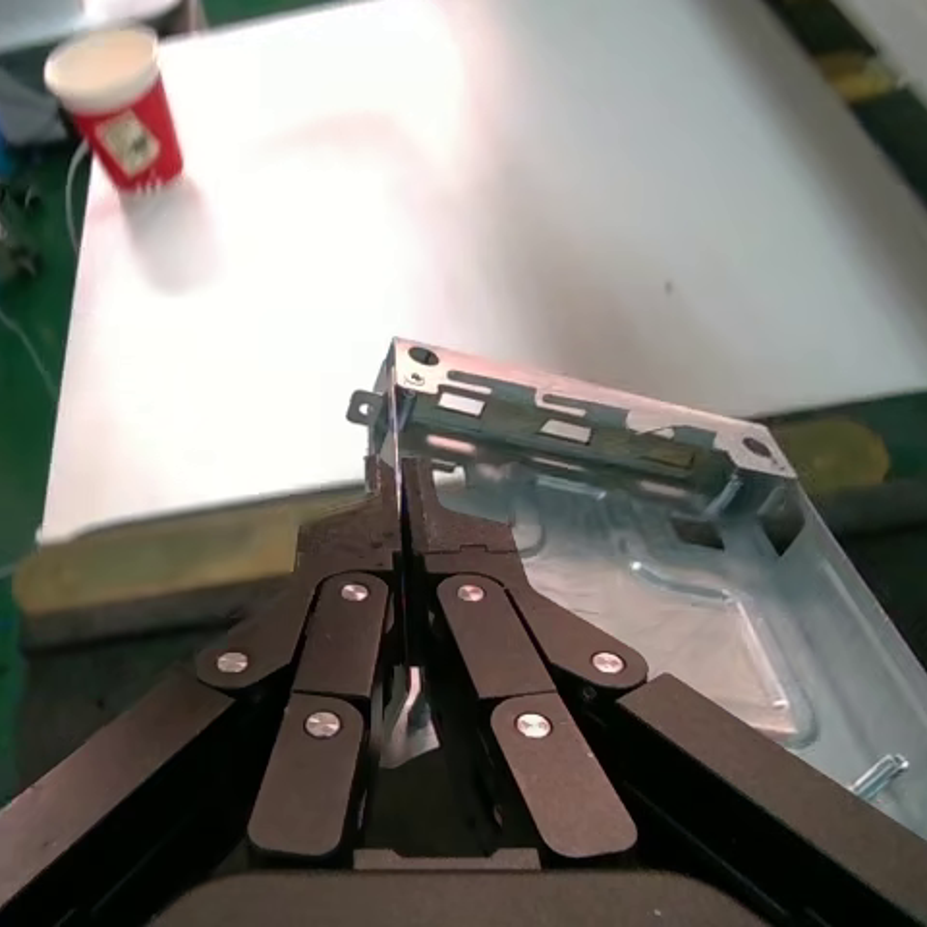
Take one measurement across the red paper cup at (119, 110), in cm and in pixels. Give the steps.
Real span ≈ 6.9 cm
Edges: (75, 120), (167, 101)
Span in the image = √((167 - 75)² + (120 - 101)²) = 94 px
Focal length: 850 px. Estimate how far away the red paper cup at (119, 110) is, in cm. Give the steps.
Depth = focal length × real span / span in the image = 850 × 6.9 / 94 = 62.4 cm
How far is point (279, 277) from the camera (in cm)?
60.5
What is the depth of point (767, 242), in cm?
54.1
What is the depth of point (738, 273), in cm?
53.0
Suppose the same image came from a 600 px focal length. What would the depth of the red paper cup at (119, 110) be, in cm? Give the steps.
Depth = focal length × real span / span in the image = 600 × 6.9 / 94 = 44.0 cm
